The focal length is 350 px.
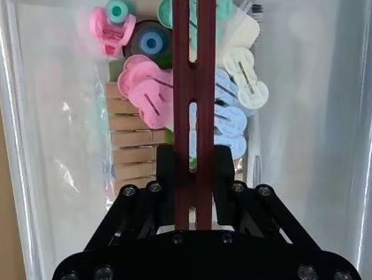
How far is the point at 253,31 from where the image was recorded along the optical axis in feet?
1.028

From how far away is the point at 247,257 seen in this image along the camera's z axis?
11.8 cm

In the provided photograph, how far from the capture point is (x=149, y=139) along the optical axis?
317 mm

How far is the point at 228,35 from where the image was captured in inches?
12.29

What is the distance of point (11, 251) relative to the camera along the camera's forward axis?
0.439 m

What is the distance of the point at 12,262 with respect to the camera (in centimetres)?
44.3

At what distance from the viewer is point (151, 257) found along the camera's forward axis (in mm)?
117

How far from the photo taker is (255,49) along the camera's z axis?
0.339 meters

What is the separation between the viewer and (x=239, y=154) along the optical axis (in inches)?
13.41
